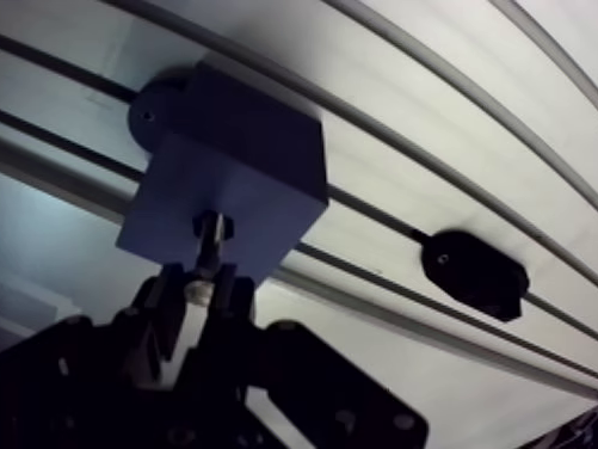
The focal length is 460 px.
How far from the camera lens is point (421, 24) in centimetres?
20.6

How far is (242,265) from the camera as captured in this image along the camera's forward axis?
21.6cm

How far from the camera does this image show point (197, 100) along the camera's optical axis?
19.2 centimetres

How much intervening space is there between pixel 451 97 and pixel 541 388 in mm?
382

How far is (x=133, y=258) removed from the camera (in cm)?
30.0

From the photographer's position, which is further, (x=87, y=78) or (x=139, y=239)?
(x=87, y=78)

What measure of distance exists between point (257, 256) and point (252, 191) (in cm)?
3.8

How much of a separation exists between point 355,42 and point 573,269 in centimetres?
26.3

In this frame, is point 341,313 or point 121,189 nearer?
point 121,189

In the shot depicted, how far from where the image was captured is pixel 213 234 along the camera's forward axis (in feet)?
0.621

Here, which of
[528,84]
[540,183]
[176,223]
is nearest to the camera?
[176,223]

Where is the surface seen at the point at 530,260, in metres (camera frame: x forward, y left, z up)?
(0.319, -0.178, -0.027)

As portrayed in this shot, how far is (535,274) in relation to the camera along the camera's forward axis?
1.081 ft

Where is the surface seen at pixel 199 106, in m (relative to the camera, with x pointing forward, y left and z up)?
(0.190, 0.042, 0.051)

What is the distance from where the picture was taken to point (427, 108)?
0.779 feet

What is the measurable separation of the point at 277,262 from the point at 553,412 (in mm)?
501

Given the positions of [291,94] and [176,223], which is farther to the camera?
[291,94]

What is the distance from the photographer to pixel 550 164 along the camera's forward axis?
0.266m

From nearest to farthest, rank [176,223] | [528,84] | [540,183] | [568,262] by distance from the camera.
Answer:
[176,223] → [528,84] → [540,183] → [568,262]

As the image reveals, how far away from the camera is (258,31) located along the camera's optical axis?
209mm

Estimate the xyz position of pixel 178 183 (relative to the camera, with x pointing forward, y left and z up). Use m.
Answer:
(0.184, 0.050, 0.017)

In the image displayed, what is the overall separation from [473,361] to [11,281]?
1.349 ft

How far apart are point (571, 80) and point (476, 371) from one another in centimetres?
29.4
